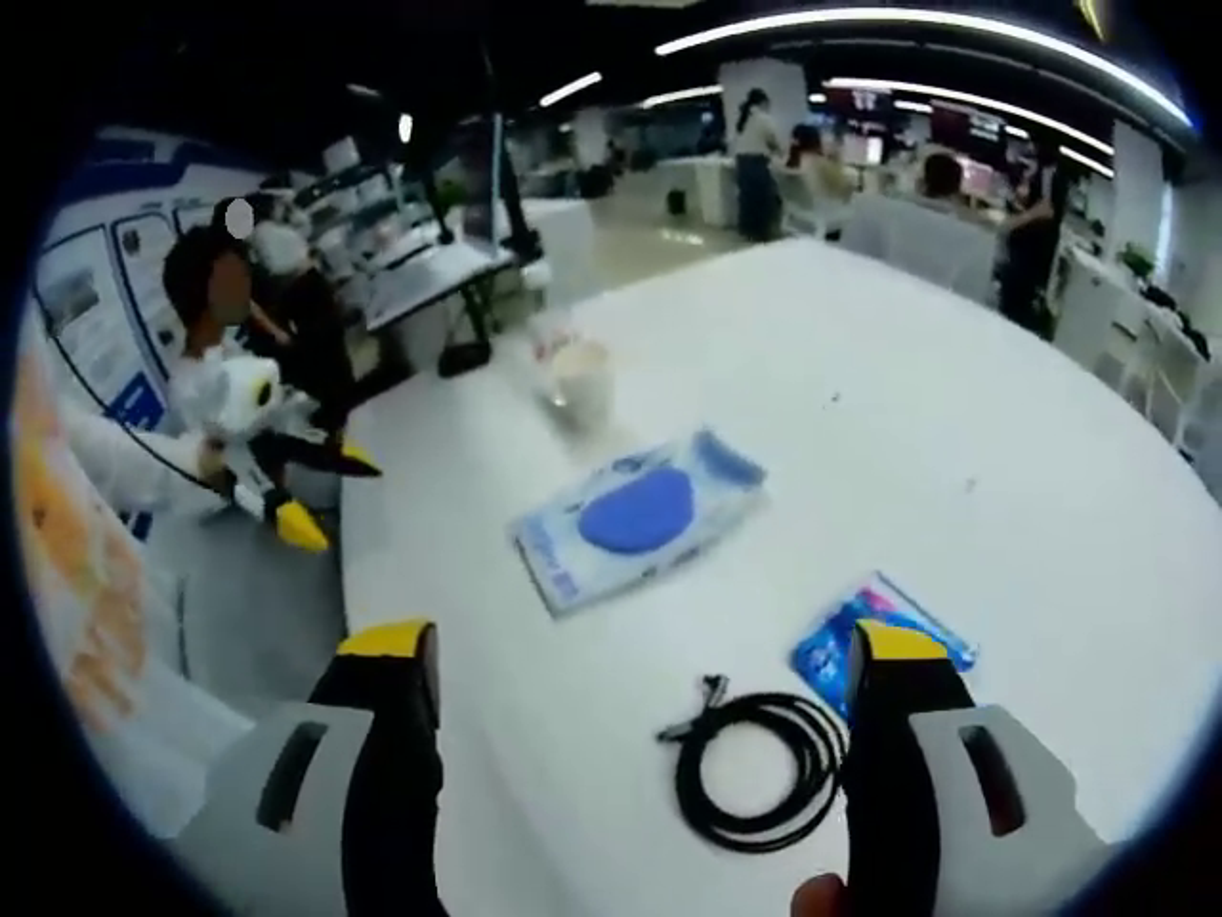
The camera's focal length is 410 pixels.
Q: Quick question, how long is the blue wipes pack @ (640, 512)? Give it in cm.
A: 21.4
